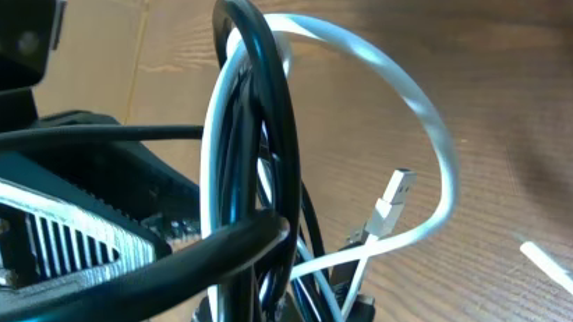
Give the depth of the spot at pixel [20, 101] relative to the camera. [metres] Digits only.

0.178

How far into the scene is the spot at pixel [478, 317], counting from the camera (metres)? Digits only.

0.246

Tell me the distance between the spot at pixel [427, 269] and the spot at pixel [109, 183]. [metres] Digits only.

0.190

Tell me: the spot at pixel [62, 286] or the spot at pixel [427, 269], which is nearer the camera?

spot at pixel [62, 286]

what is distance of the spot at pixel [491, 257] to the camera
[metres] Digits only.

0.246

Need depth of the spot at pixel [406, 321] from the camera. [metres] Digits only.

0.283

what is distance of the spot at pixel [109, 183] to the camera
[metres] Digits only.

0.187

